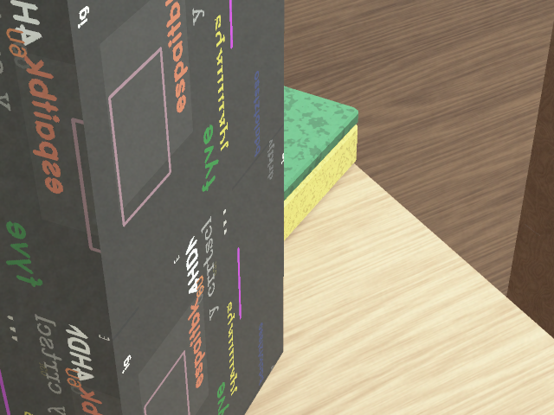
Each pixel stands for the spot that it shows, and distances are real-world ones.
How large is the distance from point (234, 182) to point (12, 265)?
0.215 feet

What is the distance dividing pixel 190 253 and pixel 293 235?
142mm

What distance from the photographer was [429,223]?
1448 millimetres

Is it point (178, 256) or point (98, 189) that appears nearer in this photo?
point (98, 189)

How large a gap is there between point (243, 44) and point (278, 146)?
0.154ft

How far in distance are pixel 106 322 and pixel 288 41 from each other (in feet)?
5.313

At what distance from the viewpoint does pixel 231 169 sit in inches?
10.85

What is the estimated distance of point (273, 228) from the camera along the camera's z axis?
1.039 ft

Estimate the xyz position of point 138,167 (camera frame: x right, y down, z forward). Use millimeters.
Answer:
(-29, -8, 228)

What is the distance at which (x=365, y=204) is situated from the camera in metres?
0.419

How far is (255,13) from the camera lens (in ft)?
0.867

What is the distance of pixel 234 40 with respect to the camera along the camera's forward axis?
0.257 metres

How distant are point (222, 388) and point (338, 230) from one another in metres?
0.111

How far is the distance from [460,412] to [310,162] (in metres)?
0.109

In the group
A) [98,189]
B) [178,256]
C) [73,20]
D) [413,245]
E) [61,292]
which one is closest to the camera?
[73,20]

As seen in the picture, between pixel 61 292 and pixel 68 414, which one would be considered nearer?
pixel 61 292

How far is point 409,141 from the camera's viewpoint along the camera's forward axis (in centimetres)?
159.6

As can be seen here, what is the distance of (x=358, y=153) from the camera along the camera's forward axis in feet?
5.160

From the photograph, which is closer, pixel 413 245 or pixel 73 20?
pixel 73 20

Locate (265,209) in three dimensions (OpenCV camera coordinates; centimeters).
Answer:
(-0.3, 0.1, 30.6)

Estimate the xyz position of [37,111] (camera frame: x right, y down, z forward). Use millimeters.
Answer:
(-45, -18, 206)

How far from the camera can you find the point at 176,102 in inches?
9.31

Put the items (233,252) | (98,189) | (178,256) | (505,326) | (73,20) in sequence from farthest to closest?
1. (505,326)
2. (233,252)
3. (178,256)
4. (98,189)
5. (73,20)
